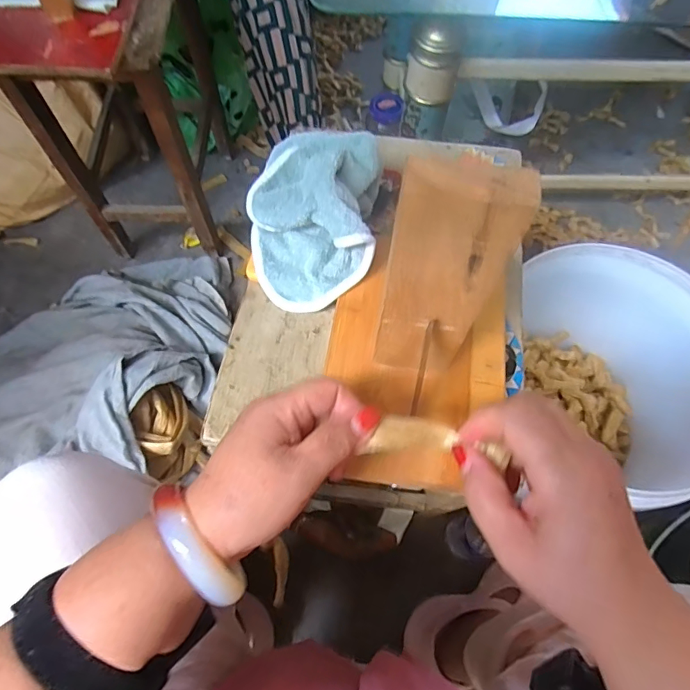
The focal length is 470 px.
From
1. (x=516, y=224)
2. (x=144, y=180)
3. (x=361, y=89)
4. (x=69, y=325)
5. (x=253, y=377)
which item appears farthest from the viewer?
(x=361, y=89)

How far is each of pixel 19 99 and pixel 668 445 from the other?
99.8 cm

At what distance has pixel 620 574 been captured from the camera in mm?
211

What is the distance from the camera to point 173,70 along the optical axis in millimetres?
993

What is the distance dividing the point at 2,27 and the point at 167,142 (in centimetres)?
22.0

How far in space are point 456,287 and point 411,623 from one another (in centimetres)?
61.8

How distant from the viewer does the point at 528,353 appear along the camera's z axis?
76.8 centimetres

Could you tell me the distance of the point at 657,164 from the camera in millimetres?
1140

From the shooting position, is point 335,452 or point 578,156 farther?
point 578,156

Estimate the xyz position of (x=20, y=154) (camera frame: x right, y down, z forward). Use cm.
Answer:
(-66.0, -38.7, 96.3)

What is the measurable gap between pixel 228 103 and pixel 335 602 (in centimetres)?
101.2

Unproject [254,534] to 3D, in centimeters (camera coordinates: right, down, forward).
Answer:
(-4.5, 9.4, 23.4)

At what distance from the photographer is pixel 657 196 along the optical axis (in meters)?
1.107

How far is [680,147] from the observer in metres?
1.160

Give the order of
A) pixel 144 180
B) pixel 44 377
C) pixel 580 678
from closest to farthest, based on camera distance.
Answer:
pixel 580 678
pixel 44 377
pixel 144 180

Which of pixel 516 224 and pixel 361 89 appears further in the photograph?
pixel 361 89

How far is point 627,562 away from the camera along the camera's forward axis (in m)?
0.213

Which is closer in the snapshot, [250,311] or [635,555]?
[635,555]

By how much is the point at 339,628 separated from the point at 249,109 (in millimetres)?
1041

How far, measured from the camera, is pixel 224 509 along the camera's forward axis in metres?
0.231

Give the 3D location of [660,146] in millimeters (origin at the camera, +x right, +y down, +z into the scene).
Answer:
(773, -487, 1161)

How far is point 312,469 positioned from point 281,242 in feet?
0.788

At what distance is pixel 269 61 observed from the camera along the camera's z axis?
865 mm
